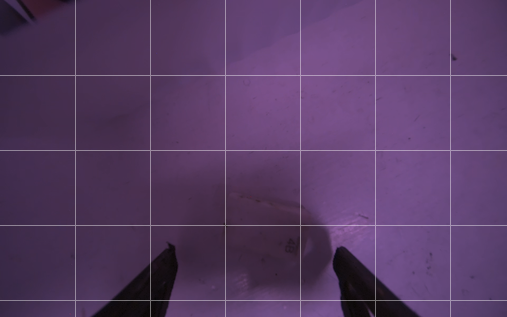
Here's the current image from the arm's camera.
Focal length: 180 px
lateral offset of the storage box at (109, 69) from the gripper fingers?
left: 2.9 in
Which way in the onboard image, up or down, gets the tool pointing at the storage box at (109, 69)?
up
